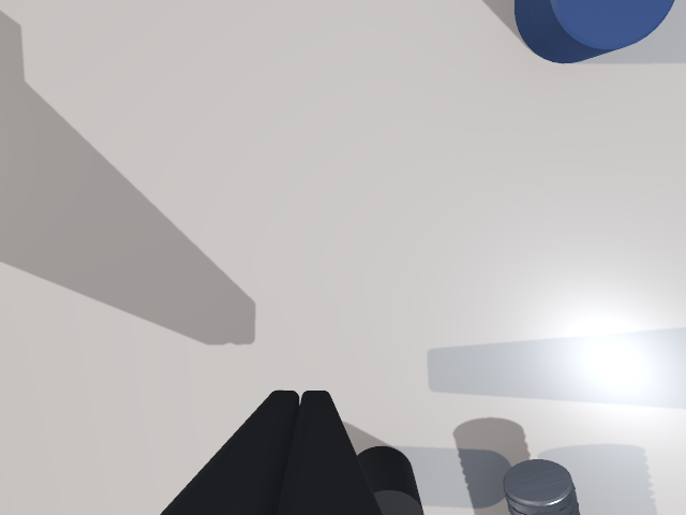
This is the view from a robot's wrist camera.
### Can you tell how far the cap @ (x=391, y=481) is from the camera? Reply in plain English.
About 149 mm from the camera.

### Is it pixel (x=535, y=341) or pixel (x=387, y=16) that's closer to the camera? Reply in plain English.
Should be pixel (x=387, y=16).

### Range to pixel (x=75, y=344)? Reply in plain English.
156 mm, roughly.

